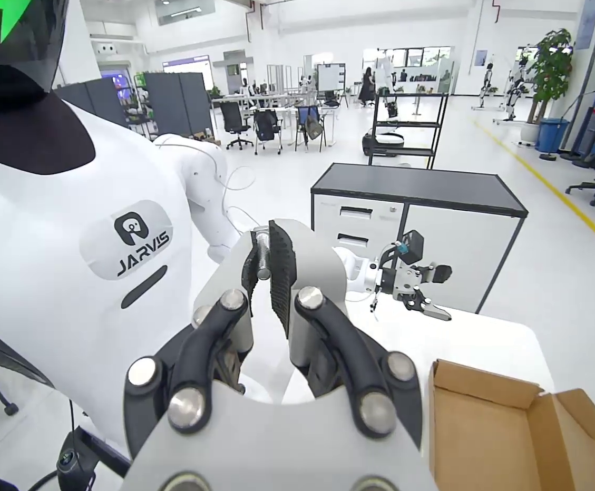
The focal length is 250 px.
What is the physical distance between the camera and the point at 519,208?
2.564 ft

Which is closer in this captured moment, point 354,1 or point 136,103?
point 136,103

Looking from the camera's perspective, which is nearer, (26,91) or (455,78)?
(26,91)

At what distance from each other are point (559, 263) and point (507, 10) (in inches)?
206.61

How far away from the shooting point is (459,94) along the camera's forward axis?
5106mm

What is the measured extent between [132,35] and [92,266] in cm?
673.5

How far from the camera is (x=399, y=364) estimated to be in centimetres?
7.2

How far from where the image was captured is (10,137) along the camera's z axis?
20.5 cm

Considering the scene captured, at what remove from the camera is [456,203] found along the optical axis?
0.832 m

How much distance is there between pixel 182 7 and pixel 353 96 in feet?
12.769

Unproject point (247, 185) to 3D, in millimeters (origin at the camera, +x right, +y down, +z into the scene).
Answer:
(-631, -718, 3041)

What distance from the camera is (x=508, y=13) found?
13.521 ft

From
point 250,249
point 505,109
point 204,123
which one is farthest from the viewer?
point 505,109

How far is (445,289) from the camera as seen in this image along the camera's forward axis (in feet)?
3.416

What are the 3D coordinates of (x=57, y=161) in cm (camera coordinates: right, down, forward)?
(-23.2, -8.1, 22.4)

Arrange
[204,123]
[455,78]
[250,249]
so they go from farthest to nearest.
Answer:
1. [455,78]
2. [204,123]
3. [250,249]

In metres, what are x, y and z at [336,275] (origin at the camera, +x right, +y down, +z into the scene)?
(0.014, 0.012, 0.102)

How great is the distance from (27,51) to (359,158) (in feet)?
11.697

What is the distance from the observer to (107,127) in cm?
29.6

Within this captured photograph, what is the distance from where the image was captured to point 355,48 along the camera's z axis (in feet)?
16.715

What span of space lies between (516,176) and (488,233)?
10.500ft

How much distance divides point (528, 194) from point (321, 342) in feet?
12.219

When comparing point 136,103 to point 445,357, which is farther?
point 136,103
